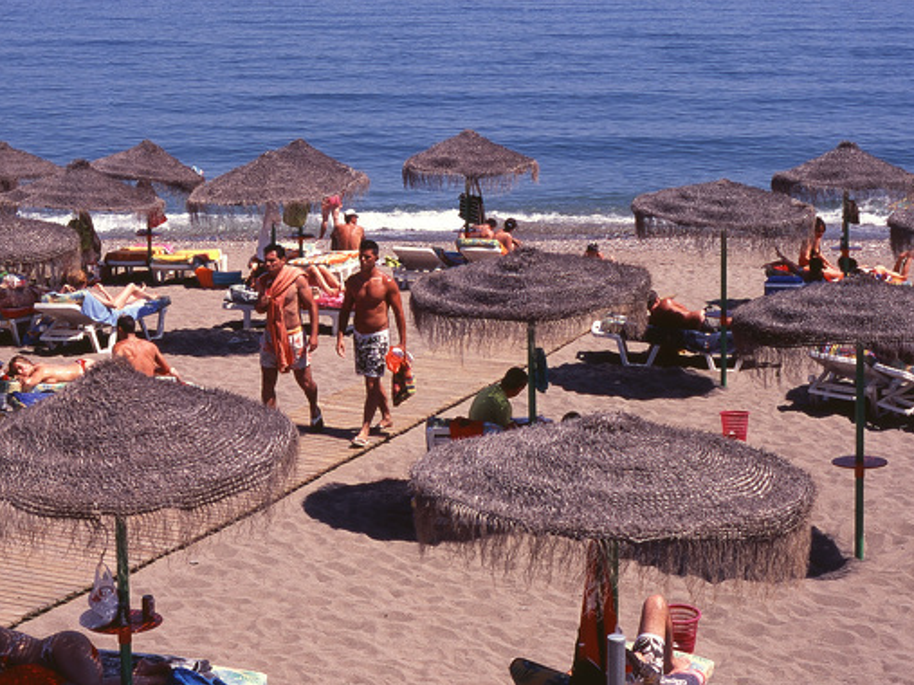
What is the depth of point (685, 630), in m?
6.789
